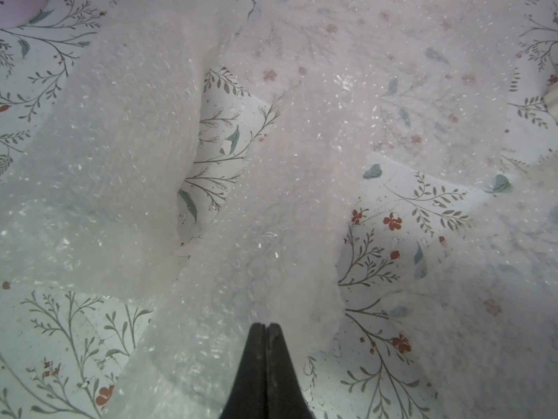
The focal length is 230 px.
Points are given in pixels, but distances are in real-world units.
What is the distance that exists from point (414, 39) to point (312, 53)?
0.443 feet

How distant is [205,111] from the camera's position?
0.25m

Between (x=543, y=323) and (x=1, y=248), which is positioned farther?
(x=543, y=323)

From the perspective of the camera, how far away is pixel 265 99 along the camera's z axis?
0.26 metres

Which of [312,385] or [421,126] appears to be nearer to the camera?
[312,385]

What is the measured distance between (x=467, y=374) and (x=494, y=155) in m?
0.20

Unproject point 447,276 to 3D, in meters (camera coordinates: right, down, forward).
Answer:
(0.151, 0.056, 0.222)

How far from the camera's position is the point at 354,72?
0.916 feet

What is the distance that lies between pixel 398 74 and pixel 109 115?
0.30 m

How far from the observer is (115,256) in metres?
0.13

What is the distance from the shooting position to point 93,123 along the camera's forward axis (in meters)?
0.13

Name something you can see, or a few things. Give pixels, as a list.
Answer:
- bubble wrap (278, 217)

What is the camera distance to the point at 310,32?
0.29 metres

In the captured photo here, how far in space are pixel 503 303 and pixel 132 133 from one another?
1.070 feet

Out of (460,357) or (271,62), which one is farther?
(271,62)

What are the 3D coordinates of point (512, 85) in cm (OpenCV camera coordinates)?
(27.8, -13.9, 29.4)

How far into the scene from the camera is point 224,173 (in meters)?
0.23

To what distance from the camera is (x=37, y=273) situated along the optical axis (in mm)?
106
